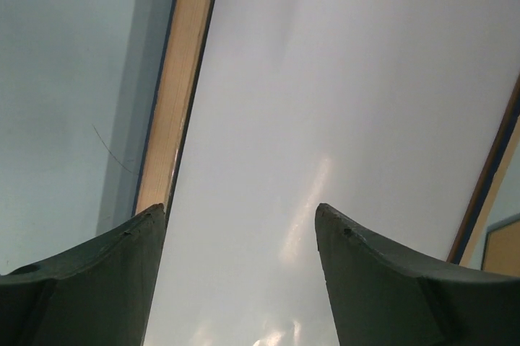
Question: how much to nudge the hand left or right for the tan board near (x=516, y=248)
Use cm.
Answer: right 33.9 cm

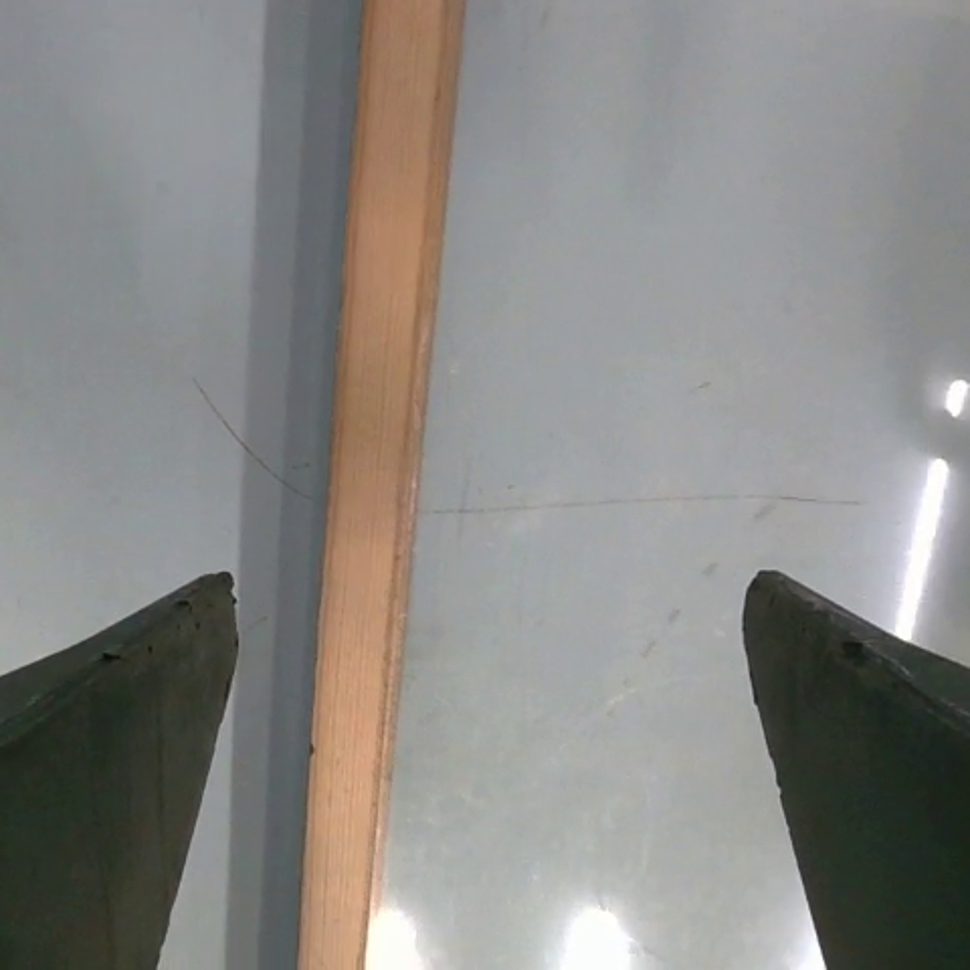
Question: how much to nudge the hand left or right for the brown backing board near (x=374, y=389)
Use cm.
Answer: left 2.5 cm

